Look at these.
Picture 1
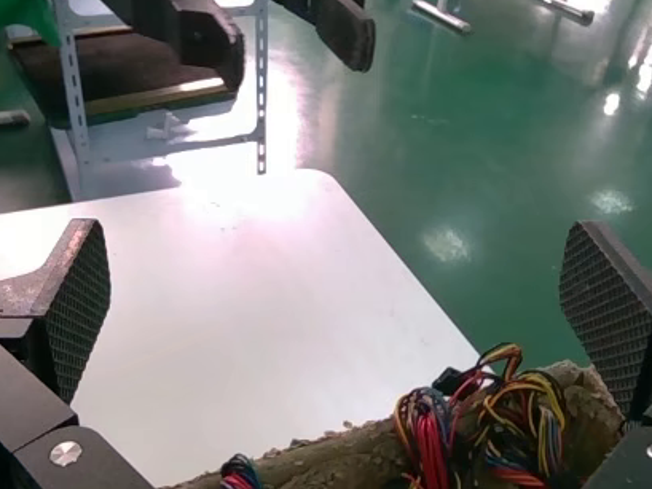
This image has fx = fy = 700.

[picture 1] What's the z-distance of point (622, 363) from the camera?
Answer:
0.13 metres.
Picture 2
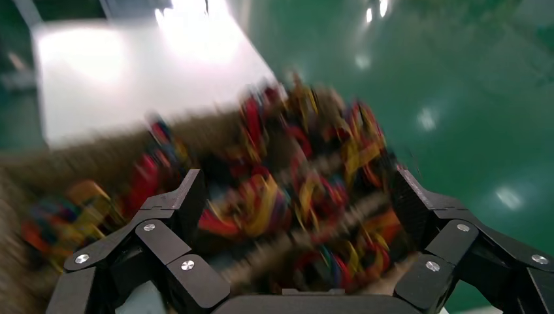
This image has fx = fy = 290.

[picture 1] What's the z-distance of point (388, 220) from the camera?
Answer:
2.27 metres.
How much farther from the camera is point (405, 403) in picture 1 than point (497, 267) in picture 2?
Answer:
0.34 metres.
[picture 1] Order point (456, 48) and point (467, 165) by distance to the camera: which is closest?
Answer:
Point (467, 165).
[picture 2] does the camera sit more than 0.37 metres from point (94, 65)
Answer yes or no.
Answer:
Yes.
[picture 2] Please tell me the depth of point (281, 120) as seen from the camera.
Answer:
0.37 metres.
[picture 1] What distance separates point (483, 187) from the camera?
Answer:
2.47 metres.
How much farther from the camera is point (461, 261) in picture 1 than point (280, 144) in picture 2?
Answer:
1.75 metres.
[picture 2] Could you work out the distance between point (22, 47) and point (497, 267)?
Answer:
2.27 metres.
